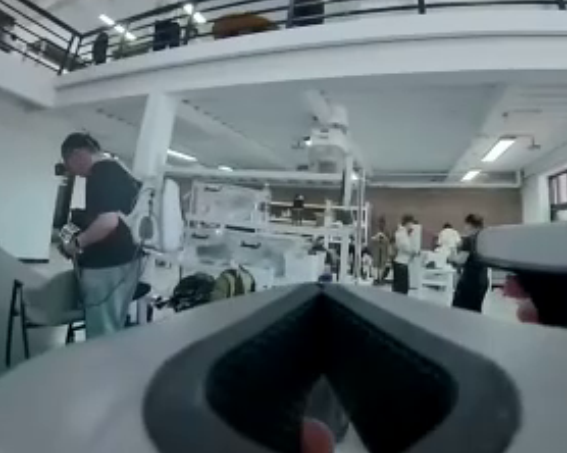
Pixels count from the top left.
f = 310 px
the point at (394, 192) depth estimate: 634 cm
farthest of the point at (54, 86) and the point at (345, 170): The point at (54, 86)
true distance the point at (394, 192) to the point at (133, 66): 541 cm
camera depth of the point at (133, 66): 289 cm
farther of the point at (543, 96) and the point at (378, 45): The point at (543, 96)
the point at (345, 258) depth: 219 cm
